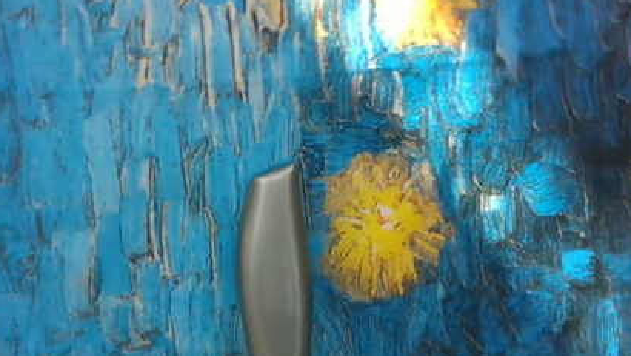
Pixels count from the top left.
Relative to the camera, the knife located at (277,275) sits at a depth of 30.7 cm.
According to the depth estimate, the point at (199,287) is 31.8 cm from the camera.
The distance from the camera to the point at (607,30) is 31.9 cm.
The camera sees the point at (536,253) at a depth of 32.4 cm.
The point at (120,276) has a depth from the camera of 31.6 cm.
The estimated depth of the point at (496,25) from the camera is 31.6 cm.
